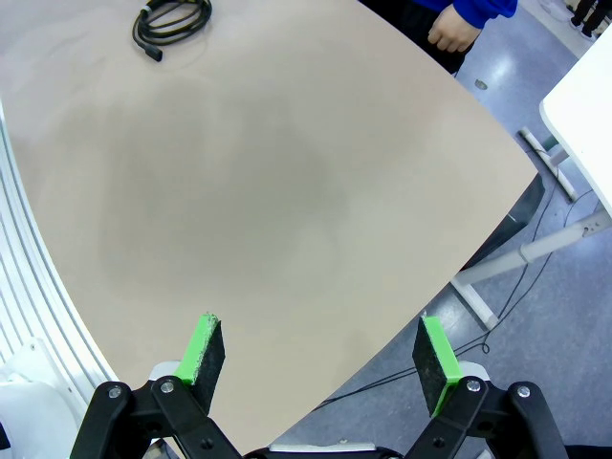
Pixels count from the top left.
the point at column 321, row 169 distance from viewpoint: 39.1 cm
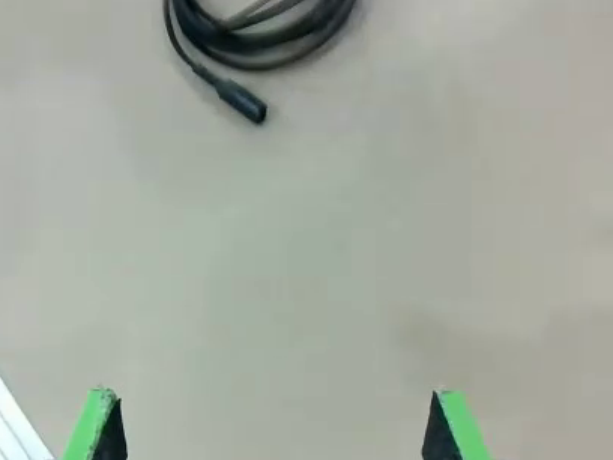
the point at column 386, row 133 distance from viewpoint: 32.1 cm
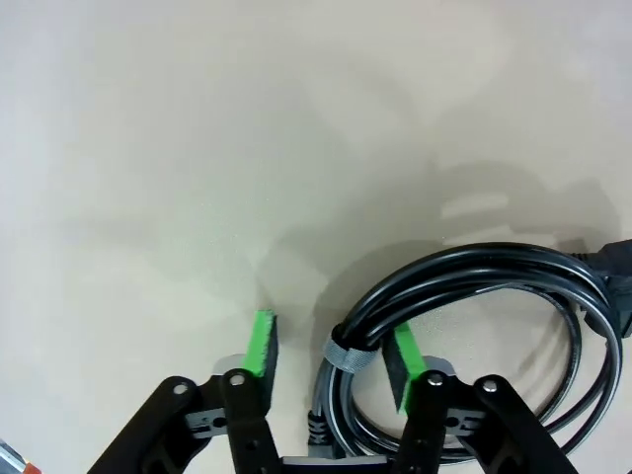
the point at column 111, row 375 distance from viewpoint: 18.0 cm
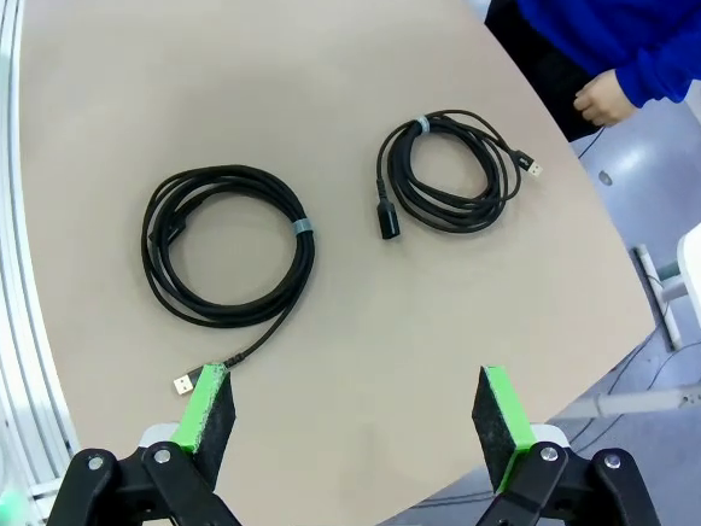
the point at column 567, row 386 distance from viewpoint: 38.8 cm
